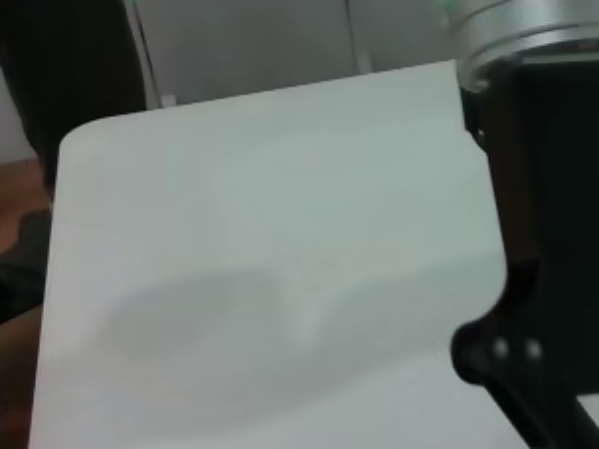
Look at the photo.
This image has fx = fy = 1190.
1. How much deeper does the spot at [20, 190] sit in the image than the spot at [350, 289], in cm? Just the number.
157.3
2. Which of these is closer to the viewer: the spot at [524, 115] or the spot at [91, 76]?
spot at [524, 115]
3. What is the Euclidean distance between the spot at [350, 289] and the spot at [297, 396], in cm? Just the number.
7.4
